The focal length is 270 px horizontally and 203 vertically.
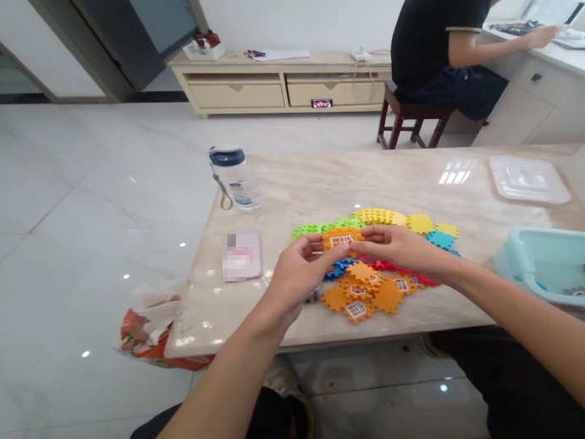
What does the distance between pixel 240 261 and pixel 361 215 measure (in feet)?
0.985

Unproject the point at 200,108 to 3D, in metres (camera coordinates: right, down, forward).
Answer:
(-0.582, -0.968, 1.865)

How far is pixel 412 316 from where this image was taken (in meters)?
0.458

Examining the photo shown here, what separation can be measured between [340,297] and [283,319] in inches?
8.59

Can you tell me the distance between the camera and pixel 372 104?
1762mm

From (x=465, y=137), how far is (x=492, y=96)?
0.307 meters

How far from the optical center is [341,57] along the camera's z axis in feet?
5.034

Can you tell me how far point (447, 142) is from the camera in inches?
51.02

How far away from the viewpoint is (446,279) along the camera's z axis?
0.293 m

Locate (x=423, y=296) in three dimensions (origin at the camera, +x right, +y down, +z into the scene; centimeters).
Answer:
(24.8, 19.4, 47.2)

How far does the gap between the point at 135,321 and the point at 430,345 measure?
0.730m

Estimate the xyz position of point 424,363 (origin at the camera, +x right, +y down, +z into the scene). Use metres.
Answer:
(0.576, 0.835, 1.094)

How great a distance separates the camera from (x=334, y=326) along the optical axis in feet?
1.554

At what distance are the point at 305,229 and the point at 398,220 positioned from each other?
22.3cm

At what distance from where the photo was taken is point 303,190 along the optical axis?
0.732 meters

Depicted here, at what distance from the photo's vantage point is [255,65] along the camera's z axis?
157.7 centimetres

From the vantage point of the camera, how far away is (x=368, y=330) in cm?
46.3
